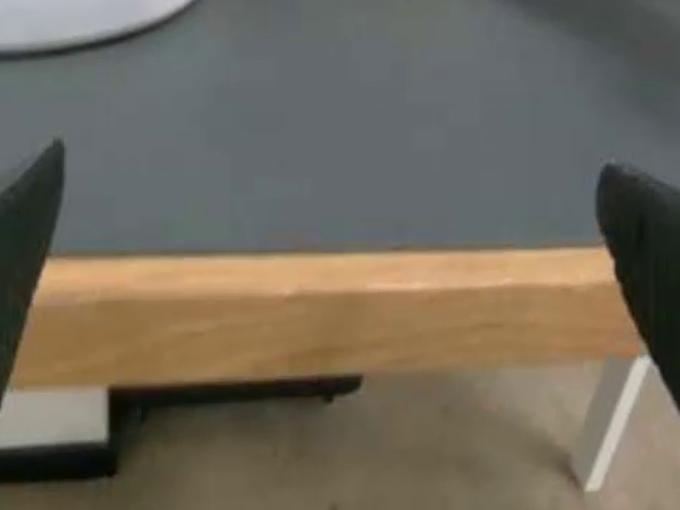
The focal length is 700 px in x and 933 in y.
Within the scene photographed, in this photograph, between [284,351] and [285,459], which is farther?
[285,459]

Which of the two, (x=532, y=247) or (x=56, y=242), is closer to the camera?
(x=56, y=242)

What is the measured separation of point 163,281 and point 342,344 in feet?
0.17

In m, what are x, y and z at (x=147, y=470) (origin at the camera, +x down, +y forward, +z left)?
(0.261, 1.112, 0.313)

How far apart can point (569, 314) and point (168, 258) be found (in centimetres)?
11.7

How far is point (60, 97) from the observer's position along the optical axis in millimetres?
227

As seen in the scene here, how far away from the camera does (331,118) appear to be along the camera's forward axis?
0.25 meters

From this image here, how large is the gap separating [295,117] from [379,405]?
1089 millimetres

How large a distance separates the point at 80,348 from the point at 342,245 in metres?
0.07

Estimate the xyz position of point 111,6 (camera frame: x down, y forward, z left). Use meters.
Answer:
(-0.072, 0.254, 0.088)

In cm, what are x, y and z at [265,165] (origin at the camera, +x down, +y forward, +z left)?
(-2.2, 22.0, 2.4)

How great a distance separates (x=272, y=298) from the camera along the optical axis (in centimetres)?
18.1

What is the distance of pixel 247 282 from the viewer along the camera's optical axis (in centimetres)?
18.1

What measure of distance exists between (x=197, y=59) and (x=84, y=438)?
91.4 centimetres

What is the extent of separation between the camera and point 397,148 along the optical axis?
242 millimetres

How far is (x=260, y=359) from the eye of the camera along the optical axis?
0.19m

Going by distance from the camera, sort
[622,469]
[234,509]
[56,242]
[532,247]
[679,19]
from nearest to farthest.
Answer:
[56,242] → [532,247] → [679,19] → [234,509] → [622,469]

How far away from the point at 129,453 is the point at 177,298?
1.03 metres

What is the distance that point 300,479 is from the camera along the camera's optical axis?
45.37 inches

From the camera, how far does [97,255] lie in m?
0.18

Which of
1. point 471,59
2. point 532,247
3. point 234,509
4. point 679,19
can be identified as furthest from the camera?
point 234,509

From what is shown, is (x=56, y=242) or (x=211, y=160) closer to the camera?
(x=56, y=242)

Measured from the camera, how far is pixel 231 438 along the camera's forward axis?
1.19m
